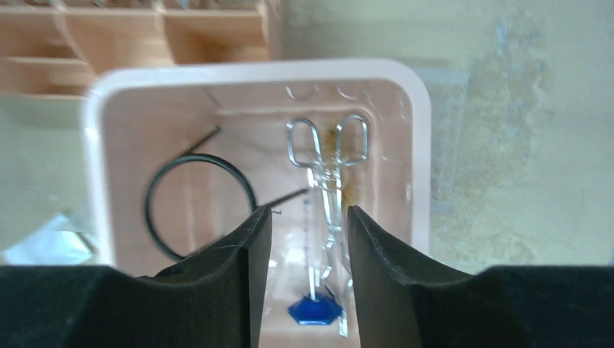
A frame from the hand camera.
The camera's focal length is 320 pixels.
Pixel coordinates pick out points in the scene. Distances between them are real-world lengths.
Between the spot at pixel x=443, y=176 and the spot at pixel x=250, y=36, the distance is 23.6 centimetres.
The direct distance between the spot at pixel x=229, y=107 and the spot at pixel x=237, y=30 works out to 7.8 centimetres.
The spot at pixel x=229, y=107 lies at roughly 31.9 centimetres from the camera.
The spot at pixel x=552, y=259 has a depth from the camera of 33.7 centimetres.
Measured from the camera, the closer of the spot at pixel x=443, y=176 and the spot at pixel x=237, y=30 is the spot at pixel x=237, y=30.
